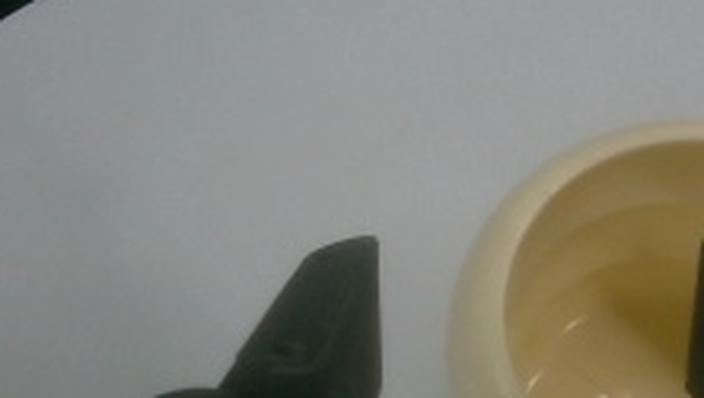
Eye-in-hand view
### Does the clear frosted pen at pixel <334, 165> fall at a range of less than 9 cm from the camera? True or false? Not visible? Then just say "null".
null

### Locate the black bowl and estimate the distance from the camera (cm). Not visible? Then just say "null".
null

